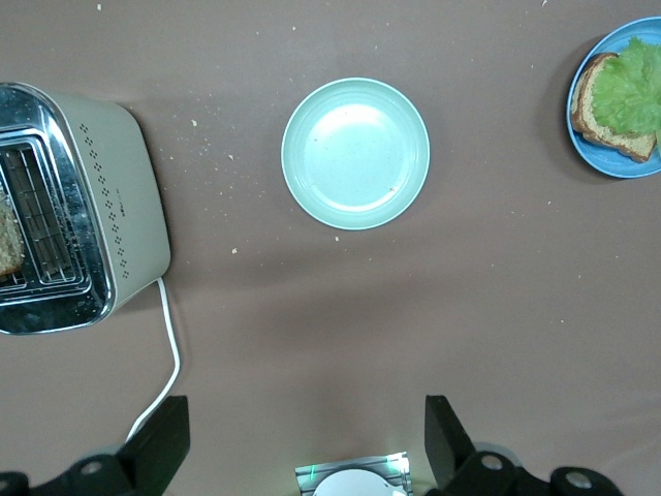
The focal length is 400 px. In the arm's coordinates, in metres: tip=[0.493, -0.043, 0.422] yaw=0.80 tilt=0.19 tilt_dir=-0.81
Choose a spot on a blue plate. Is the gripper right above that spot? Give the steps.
Blue plate: at (356, 140)
Going straight down, the gripper lands at: (327, 215)
Gap right in the image ~ 0.042 m
Gap up in the image ~ 0.101 m
Image right, in the arm's axes = (cos(yaw), sin(yaw)) = (cos(0.80), sin(0.80)) = (0.697, 0.717)
Image up, in the arm's axes = (-sin(yaw), cos(yaw)) = (-0.717, 0.697)
Move = gap right * image right + gap up * image up = 0.042 * (0.697, 0.717) + 0.101 * (-0.717, 0.697) = (-0.043, 0.101) m
Target = tip + move = (0.493, -0.043) + (-0.043, 0.101) = (0.450, 0.058) m
Distance to move = sqrt((-0.043)**2 + 0.101**2) = 0.110 m
Lined up (within 0.02 m)? 0.110 >= 0.02, so no
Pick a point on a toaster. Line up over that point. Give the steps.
Toaster: at (79, 188)
Going straight down, the gripper lands at: (327, 215)
Gap right in the image ~ -0.237 m
Gap up in the image ~ 0.063 m
Image right, in the arm's axes = (cos(yaw), sin(yaw)) = (cos(0.80), sin(0.80)) = (0.697, 0.717)
Image up, in the arm's axes = (-sin(yaw), cos(yaw)) = (-0.717, 0.697)
Move = gap right * image right + gap up * image up = -0.237 * (0.697, 0.717) + 0.063 * (-0.717, 0.697) = (-0.210, -0.126) m
Target = tip + move = (0.493, -0.043) + (-0.210, -0.126) = (0.283, -0.169) m
Distance to move = sqrt((-0.210)**2 + (-0.126)**2) = 0.245 m
Already lined up (within 0.02 m)? 0.245 >= 0.02, so no
